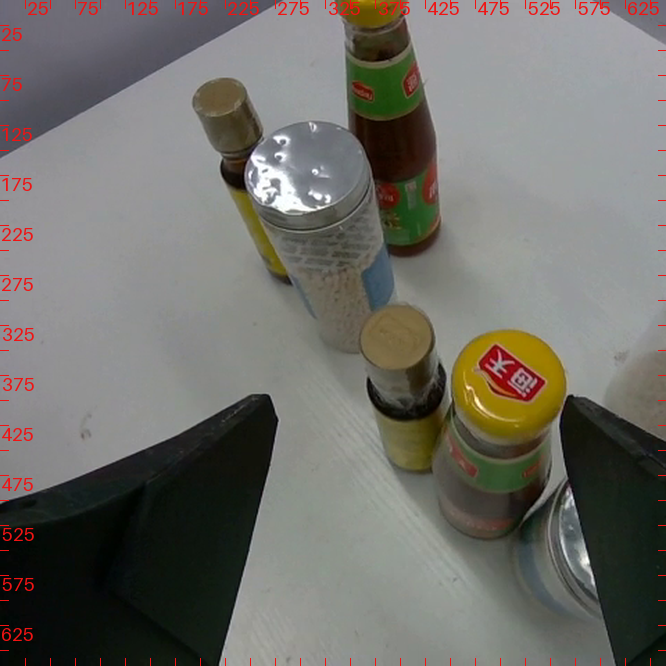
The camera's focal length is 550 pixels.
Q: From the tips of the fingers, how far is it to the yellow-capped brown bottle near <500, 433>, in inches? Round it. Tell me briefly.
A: It measures 1 inch.
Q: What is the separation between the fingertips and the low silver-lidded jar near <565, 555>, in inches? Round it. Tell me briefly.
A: About 3 inches from the low silver-lidded jar near <565, 555>.
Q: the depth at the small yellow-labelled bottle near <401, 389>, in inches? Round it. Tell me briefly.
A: Maybe 9 inches.
